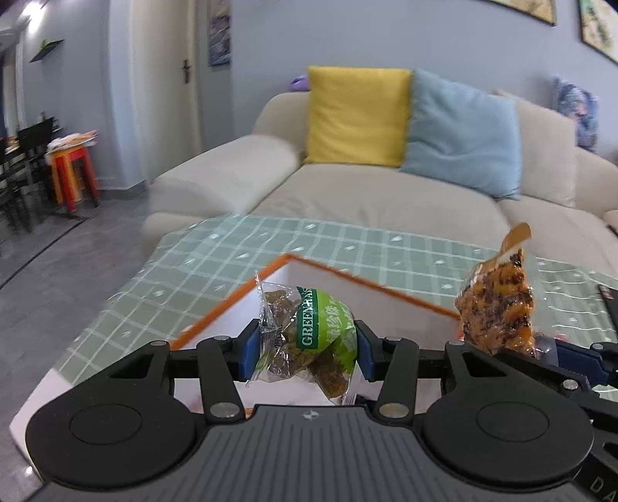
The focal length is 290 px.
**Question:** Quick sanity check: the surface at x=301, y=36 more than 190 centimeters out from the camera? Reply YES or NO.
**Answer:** NO.

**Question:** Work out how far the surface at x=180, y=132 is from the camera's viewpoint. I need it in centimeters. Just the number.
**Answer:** 234.3

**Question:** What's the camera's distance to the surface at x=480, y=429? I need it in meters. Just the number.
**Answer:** 0.047

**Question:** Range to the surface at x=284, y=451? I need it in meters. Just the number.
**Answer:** 0.049

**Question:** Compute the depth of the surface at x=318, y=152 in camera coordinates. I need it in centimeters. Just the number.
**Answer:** 104.7

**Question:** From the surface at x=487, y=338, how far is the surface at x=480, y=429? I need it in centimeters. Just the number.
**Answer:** 10.3

